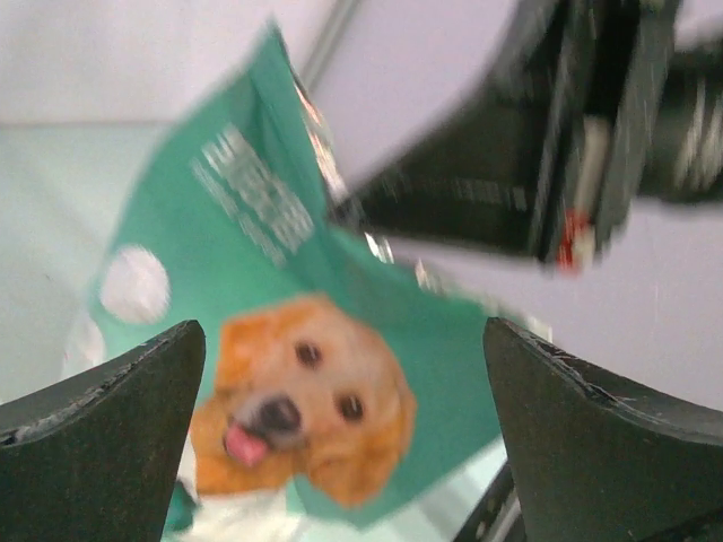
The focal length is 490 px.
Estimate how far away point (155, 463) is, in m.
0.11
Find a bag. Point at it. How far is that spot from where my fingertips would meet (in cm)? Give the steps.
Where the fingertips would meet: at (342, 334), depth ≈ 14.9 cm
Bag: at (229, 226), depth ≈ 23.3 cm
Forward = object depth − fingertip depth = 23.3 − 14.9 = 8.4 cm
Right of the fingertips ≈ -5.5 cm
Down from the fingertips ≈ -4.1 cm
Straight-line distance = √(forward² + right² + down²) = √(8.4² + (-5.5)² + (-4.1)²) = 10.8 cm
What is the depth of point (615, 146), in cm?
15.3
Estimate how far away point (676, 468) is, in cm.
6.3
